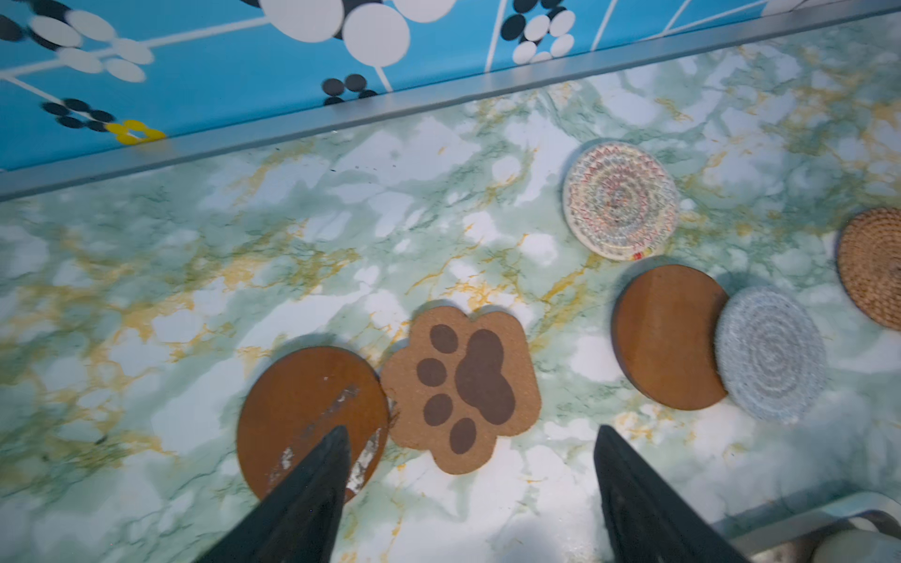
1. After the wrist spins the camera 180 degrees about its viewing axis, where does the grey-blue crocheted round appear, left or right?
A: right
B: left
B
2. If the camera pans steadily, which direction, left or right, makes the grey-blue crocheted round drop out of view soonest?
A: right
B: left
B
